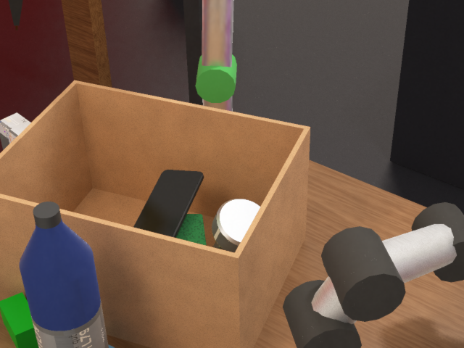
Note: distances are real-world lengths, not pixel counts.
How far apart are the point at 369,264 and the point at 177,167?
1.722ft

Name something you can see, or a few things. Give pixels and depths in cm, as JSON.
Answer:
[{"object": "phone", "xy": [170, 201], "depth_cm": 123.5}]

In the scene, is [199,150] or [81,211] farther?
[81,211]

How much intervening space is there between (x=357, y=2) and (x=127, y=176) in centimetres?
243.8

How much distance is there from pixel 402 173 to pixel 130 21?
1456 millimetres

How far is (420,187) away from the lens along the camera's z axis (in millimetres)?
2607

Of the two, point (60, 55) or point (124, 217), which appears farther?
point (60, 55)

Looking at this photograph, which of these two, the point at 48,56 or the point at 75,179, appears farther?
the point at 48,56

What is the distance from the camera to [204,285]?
3.501 ft

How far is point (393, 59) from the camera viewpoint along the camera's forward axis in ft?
10.612

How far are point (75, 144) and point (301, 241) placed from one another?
40.7 centimetres

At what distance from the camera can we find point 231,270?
3.387 ft

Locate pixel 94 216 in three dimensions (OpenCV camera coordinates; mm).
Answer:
(-234, 72, 1417)

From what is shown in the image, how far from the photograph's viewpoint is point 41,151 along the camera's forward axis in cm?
129.0

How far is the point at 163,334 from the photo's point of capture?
116.1 centimetres

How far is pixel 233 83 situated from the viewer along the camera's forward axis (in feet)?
4.545

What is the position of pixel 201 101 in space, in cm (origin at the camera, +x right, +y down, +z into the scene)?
(-9.8, -23.0, 266.0)

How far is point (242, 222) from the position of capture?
1223 millimetres
